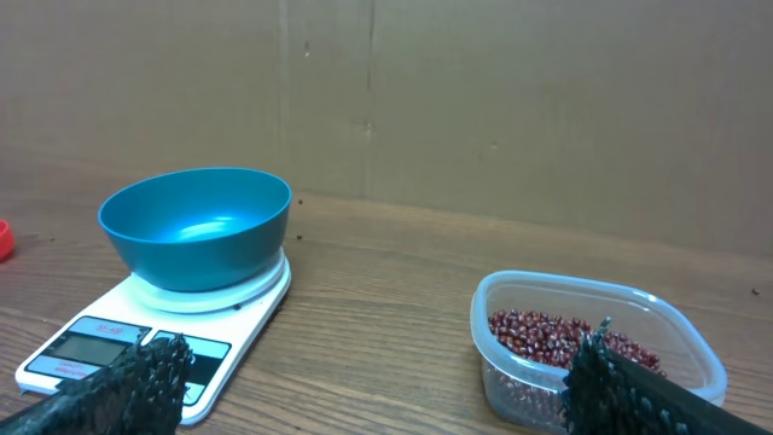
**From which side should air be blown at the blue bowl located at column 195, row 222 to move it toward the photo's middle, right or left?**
Left.

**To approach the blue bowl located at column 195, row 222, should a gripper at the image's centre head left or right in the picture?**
Left.

